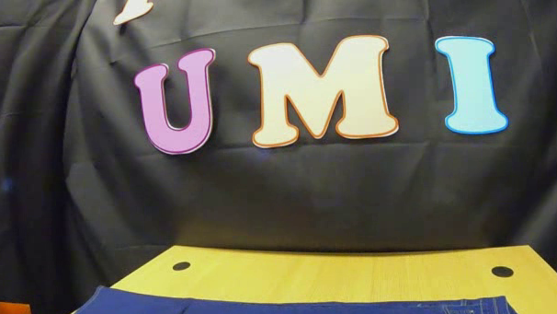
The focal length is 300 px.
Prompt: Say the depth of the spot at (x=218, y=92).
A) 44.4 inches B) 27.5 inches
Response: B)

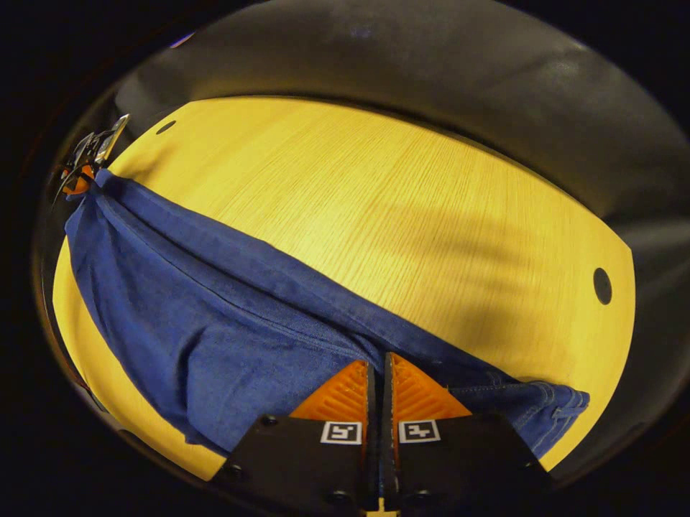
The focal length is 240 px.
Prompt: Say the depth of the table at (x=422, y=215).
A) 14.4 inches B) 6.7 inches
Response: B)

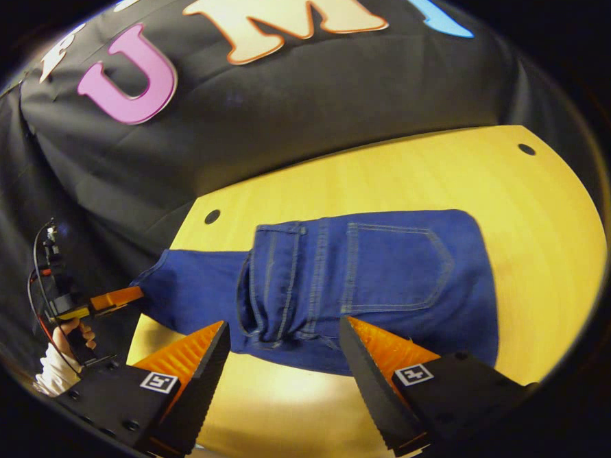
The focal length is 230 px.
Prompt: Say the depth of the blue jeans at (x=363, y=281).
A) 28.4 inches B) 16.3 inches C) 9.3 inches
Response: C)

